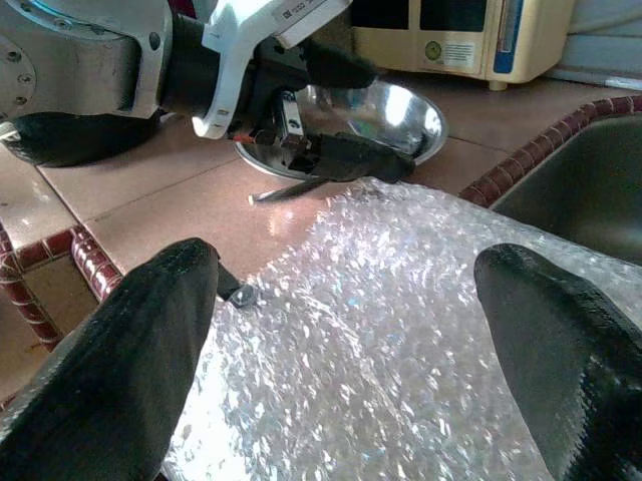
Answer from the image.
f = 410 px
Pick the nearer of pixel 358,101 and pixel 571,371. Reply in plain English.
It looks like pixel 571,371 is nearer.
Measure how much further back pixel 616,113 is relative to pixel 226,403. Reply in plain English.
0.24 m, approximately.
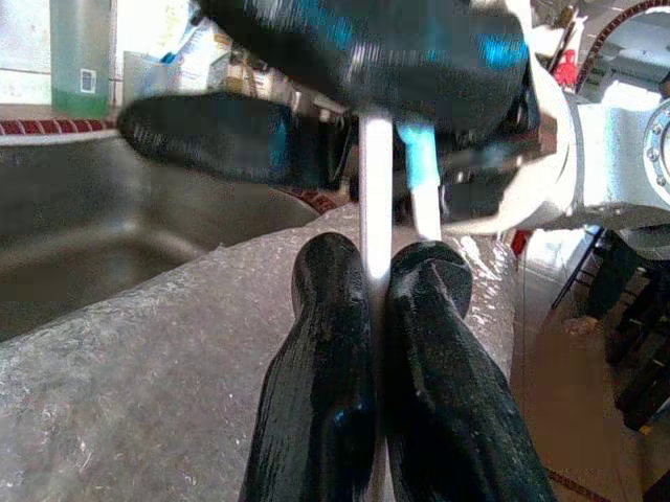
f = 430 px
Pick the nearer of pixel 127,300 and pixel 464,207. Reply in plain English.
It looks like pixel 464,207 is nearer.
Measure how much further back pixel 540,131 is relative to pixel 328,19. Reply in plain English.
0.05 m, approximately.
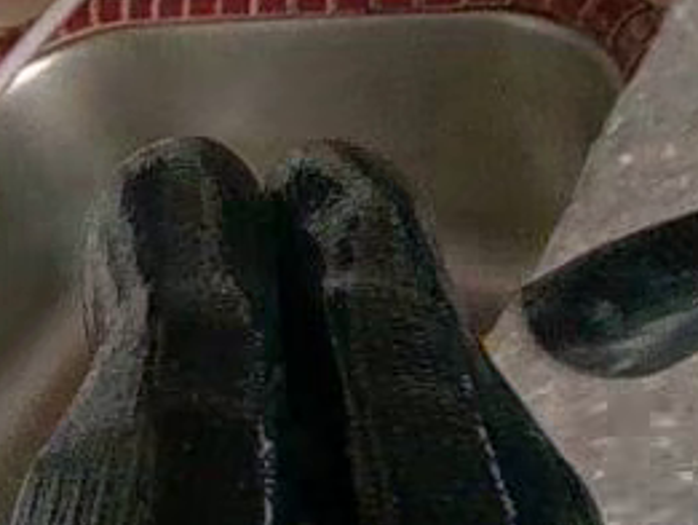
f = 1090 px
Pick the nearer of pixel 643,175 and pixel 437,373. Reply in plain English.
It looks like pixel 437,373 is nearer.
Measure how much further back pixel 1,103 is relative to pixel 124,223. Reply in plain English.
0.41 m, approximately.
